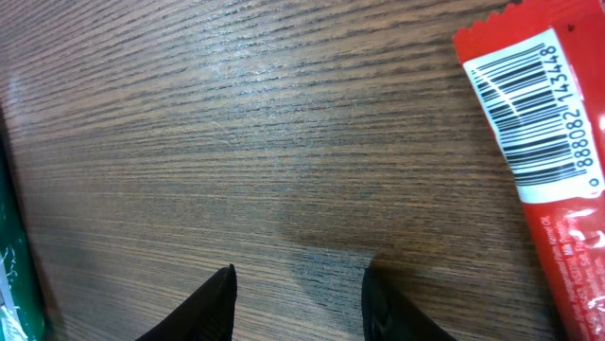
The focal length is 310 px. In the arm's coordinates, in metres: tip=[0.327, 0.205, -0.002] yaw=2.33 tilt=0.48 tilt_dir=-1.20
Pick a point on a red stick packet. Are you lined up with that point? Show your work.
Red stick packet: pixel (532, 51)
Spot straight below the gripper: (313, 265)
Offset right in the image ≈ 0.049 m
Offset up in the image ≈ 0.065 m
Image right, in the arm's axes = (cos(yaw), sin(yaw)) = (cos(2.33), sin(2.33)) = (-0.688, 0.725)
Image up, in the arm's axes = (-sin(yaw), cos(yaw)) = (-0.725, -0.688)
Move = offset right × image right + offset up × image up = 0.049 × (-0.688, 0.725) + 0.065 × (-0.725, -0.688) = (-0.081, -0.009) m
Target = tip + move = (0.327, 0.205) + (-0.081, -0.009) = (0.246, 0.196) m
Distance to move = √((-0.081)² + (-0.009)²) = 0.081 m
Lined up (within 0.02 m)? 0.081 ≥ 0.02, so no
